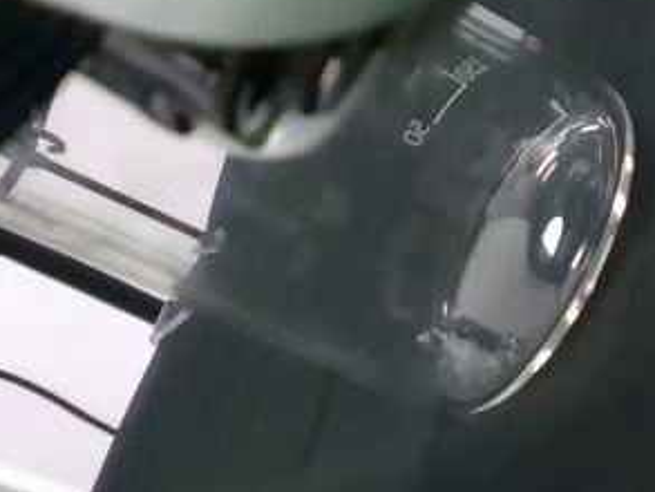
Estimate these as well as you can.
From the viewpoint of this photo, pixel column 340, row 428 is 281 millimetres away.
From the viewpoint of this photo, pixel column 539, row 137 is 234 millimetres away.
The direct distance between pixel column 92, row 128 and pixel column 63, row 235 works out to 18 millimetres.
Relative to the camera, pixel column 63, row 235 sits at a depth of 202 millimetres.
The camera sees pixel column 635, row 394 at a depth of 176 millimetres.
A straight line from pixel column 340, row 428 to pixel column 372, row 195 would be 68 millimetres long.
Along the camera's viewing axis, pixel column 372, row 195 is 231 millimetres out.
